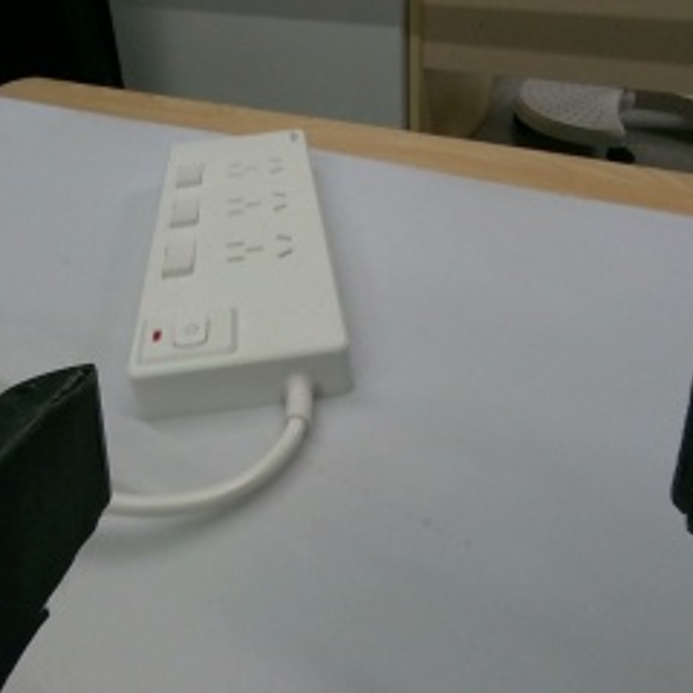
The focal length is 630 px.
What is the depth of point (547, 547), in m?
0.197
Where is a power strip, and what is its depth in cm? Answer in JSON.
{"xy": [238, 327], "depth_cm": 25.2}
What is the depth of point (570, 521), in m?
0.203
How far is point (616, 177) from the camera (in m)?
0.411
